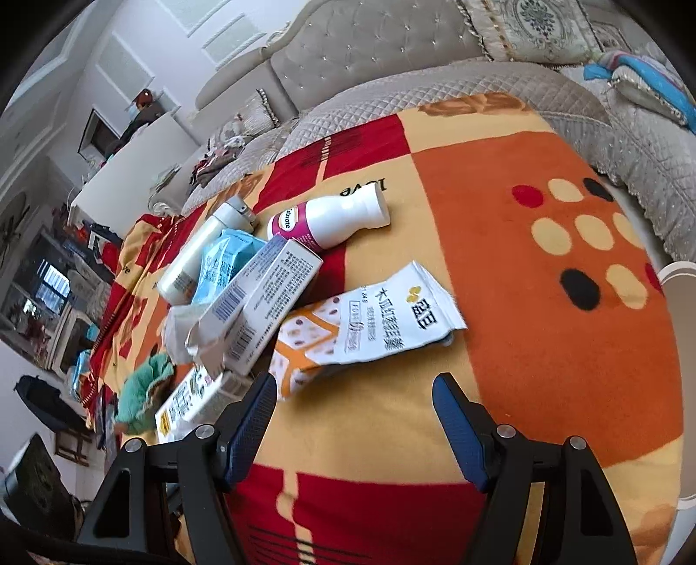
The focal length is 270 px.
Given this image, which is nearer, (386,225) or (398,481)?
(398,481)

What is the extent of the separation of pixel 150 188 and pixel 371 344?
2.00m

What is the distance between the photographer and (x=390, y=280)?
18.7cm

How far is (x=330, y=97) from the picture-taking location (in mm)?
1158

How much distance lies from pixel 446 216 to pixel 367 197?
0.224 ft

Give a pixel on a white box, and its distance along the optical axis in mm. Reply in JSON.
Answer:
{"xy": [266, 304], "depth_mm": 175}

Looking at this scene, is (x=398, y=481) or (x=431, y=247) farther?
(x=431, y=247)

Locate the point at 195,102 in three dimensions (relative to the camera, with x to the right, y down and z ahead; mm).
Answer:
(-1178, -1569, 1324)

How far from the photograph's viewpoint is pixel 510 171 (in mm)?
197

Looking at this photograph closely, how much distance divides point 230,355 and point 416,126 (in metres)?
0.38

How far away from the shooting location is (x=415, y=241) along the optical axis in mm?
208

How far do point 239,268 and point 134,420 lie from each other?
227mm

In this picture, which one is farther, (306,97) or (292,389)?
(306,97)

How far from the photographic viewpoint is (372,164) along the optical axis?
0.30 m

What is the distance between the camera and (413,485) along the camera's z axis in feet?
0.40

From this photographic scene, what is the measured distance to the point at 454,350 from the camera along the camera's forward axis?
0.15m

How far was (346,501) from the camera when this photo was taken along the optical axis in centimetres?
13.2

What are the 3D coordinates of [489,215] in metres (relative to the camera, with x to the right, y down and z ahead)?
(0.111, -0.075, 0.186)
